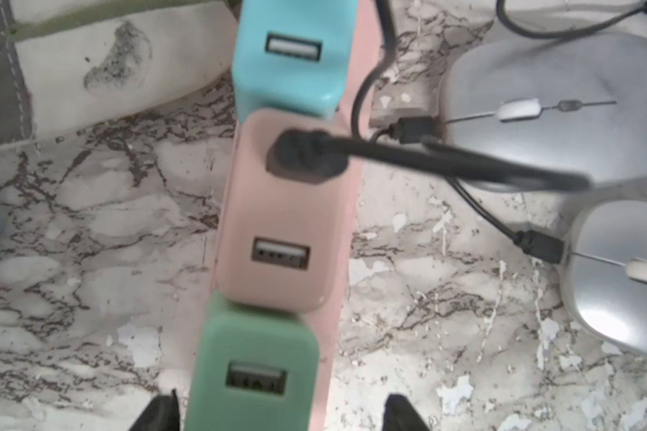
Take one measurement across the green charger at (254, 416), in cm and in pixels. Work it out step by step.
Physical size ≈ 2.5 cm
Opposite edges: (188, 405), (308, 426)
Size in the image = √((308 - 188)² + (426 - 405)²) = 122 px
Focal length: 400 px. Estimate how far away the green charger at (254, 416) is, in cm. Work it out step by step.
Depth = focal length × physical size / size in the image = 400 × 2.5 / 122 = 8.2 cm
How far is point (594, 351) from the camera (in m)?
0.17
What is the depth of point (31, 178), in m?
0.15
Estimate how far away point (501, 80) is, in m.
0.15
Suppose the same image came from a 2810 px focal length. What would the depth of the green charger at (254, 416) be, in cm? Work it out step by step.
Depth = focal length × physical size / size in the image = 2810 × 2.5 / 122 = 57.6 cm
